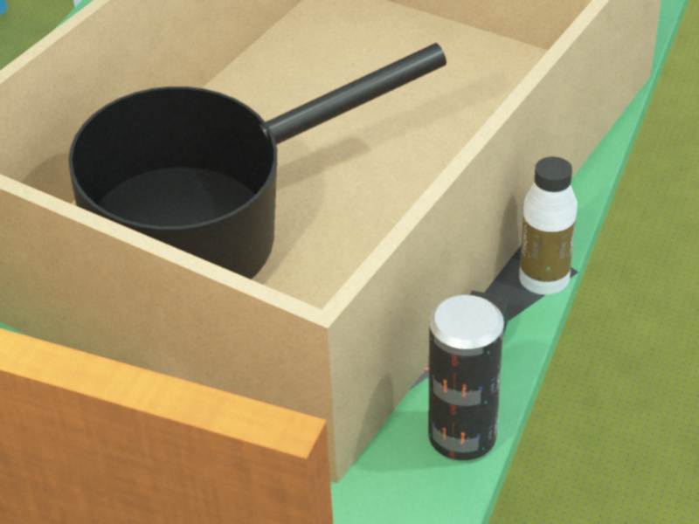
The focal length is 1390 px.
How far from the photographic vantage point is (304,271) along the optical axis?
1219 mm

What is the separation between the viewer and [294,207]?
1281 mm

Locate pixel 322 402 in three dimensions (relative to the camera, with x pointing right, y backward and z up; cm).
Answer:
(-1.9, -99.4, -10.0)

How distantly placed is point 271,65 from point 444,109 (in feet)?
0.638

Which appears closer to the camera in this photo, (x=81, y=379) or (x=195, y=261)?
(x=81, y=379)

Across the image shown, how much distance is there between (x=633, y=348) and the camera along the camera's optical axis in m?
2.161

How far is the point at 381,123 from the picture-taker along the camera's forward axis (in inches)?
53.88

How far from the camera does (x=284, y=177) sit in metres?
1.313

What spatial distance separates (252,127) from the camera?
1.186 metres

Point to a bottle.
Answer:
(548, 228)

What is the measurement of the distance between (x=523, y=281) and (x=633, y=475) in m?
0.874

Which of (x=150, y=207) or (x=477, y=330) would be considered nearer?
(x=477, y=330)

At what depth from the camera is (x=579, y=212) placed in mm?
1267

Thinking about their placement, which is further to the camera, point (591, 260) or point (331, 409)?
point (591, 260)

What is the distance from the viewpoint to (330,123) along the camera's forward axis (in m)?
1.371

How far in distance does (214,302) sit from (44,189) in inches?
13.07

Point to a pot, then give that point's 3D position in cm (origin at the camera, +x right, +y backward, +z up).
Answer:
(207, 162), at (-12.8, -124.9, 9.0)

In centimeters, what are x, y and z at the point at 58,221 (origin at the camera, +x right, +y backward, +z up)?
(-21.7, -103.8, 3.0)

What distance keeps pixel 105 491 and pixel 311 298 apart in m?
0.604
